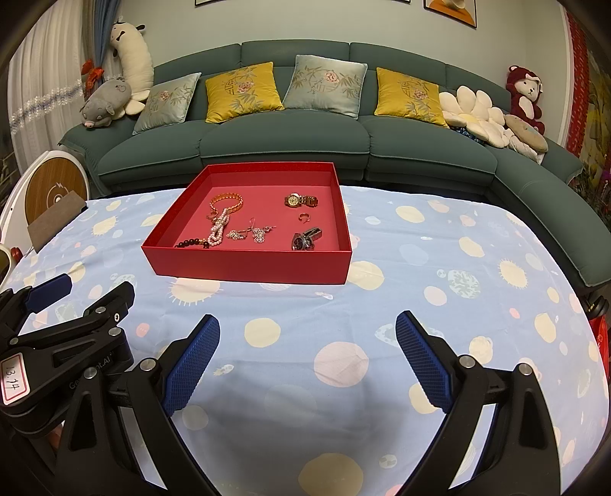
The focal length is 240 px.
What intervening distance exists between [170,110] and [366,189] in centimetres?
127.4

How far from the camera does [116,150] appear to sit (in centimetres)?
87.0

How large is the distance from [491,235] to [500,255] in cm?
5.5

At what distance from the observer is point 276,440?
133 millimetres

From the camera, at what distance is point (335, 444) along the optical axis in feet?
0.430

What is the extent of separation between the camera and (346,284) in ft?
0.835

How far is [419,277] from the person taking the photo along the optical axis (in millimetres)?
260

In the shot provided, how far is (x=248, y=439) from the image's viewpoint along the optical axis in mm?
132

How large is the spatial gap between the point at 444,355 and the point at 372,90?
4.713 ft

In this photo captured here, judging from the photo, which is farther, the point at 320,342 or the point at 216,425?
the point at 320,342

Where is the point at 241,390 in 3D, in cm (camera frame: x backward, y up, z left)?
(-16.6, -12.0, 5.4)

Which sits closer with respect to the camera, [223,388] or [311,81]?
[223,388]

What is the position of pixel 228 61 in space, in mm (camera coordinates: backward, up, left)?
(-1112, 1210, 500)

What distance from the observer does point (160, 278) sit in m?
0.254

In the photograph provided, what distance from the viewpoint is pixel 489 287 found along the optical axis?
0.792 ft

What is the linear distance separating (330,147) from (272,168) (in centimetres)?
52.0

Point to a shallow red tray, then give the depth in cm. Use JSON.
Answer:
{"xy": [248, 265], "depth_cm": 23.7}

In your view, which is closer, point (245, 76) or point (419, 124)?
point (419, 124)
